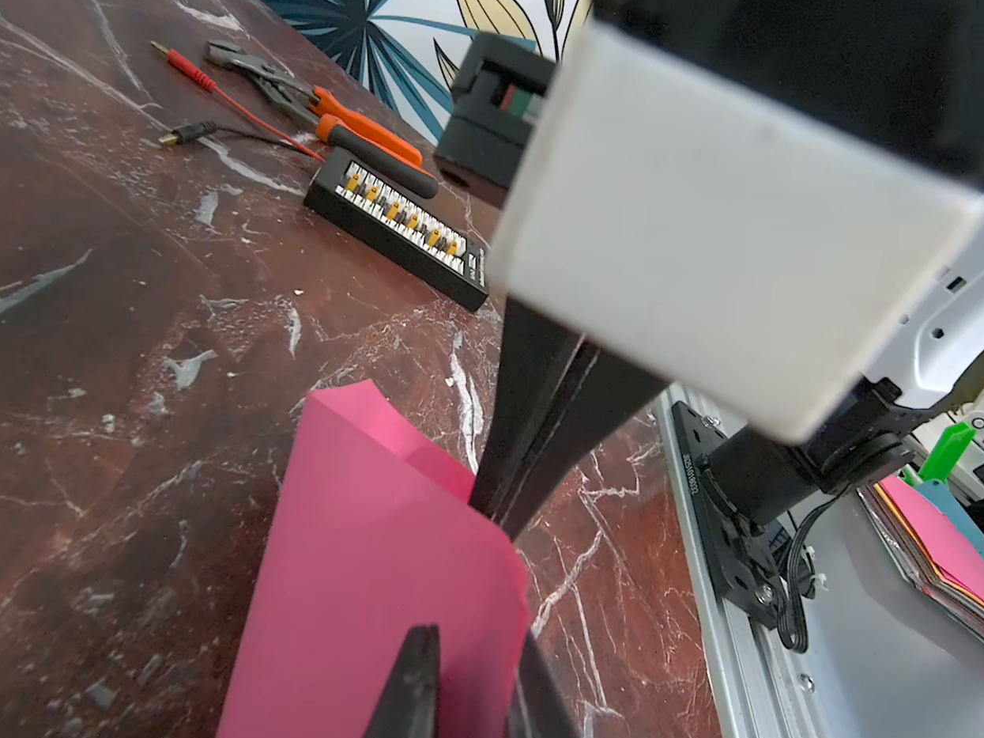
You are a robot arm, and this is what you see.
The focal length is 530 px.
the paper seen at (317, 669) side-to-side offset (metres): left: 0.033
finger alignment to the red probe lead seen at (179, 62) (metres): left: 0.200 and up: 0.084
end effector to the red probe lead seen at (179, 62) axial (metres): 0.353
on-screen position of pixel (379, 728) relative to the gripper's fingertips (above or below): below
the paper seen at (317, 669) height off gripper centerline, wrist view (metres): down: 0.024
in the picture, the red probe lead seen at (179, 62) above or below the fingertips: above
